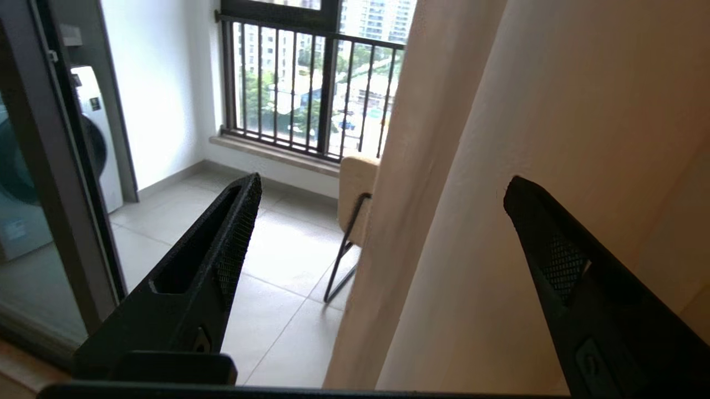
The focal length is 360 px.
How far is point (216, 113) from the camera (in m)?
2.560
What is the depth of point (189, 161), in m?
2.656
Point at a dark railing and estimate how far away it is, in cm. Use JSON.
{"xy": [321, 118], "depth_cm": 239.9}
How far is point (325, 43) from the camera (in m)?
2.180
